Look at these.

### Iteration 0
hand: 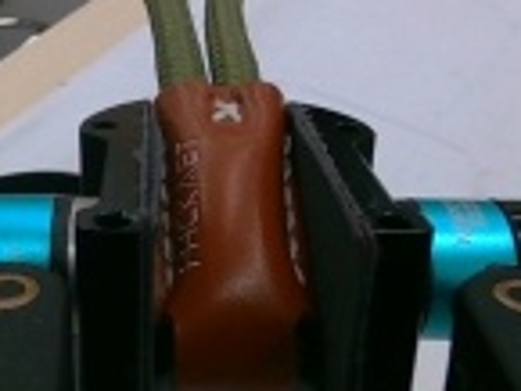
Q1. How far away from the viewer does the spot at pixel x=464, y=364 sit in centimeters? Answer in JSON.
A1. {"answer_cm": 7.3}

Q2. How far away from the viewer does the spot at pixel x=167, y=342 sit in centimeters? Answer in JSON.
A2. {"answer_cm": 8.6}

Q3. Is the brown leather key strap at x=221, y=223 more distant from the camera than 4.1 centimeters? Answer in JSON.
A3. {"answer": true}

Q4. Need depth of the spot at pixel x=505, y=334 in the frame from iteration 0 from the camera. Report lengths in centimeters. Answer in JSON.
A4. {"answer_cm": 6.8}


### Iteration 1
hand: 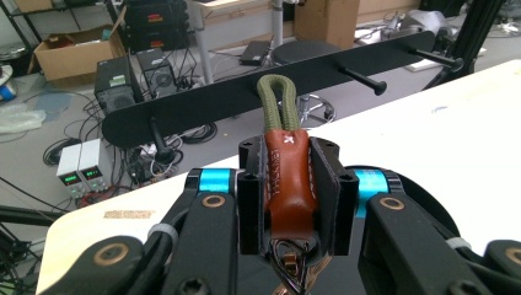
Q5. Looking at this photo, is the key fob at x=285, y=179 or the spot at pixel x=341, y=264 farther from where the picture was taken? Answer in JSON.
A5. {"answer": "spot at pixel x=341, y=264"}

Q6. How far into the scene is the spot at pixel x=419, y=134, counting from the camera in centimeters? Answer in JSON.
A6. {"answer_cm": 41.4}

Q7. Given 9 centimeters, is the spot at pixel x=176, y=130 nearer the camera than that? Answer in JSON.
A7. {"answer": false}

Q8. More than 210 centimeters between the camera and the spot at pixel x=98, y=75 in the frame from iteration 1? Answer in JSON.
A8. {"answer": false}

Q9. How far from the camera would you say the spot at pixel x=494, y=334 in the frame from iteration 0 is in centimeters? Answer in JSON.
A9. {"answer_cm": 6.8}

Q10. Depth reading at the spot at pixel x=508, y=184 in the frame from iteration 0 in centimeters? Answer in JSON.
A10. {"answer_cm": 39.1}

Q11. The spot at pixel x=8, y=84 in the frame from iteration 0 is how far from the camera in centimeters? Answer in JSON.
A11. {"answer_cm": 49.9}

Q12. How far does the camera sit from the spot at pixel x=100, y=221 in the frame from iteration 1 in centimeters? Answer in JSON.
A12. {"answer_cm": 33.8}

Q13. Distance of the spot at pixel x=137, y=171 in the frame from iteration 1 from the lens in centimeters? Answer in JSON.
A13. {"answer_cm": 129.2}

